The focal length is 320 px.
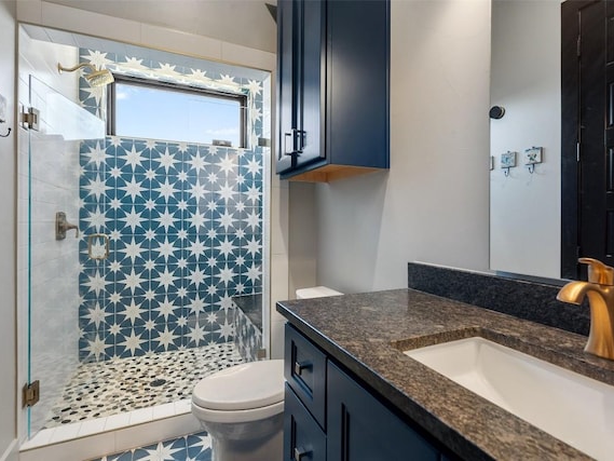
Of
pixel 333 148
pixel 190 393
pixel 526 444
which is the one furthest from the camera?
pixel 190 393

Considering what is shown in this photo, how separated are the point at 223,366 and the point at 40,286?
4.35 feet

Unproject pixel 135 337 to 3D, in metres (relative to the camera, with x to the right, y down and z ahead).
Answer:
(-1.37, 0.85, 2.57)

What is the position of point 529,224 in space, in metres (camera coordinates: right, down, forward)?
(0.60, -0.02, 0.87)

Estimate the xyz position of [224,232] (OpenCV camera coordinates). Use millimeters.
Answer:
(-725, 19, 2839)

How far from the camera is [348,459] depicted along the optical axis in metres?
0.64

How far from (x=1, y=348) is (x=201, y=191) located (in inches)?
66.5

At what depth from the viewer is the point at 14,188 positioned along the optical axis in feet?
4.73

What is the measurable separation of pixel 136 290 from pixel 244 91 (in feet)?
6.32

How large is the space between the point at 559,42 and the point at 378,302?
83 centimetres

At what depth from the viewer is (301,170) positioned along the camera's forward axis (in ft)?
5.01

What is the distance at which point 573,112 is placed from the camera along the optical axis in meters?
0.77

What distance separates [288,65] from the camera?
1559 mm

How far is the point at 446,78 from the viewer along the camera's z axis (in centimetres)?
114

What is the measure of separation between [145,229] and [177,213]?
280 millimetres

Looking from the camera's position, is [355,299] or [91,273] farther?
[91,273]

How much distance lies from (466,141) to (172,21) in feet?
5.28

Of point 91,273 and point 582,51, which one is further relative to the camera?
point 91,273

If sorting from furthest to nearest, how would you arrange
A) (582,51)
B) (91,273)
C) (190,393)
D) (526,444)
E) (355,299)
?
(91,273) → (190,393) → (355,299) → (582,51) → (526,444)

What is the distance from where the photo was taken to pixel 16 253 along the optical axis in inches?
56.8

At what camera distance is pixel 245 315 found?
8.09ft

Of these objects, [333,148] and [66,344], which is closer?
[333,148]

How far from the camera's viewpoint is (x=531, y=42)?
0.88 m
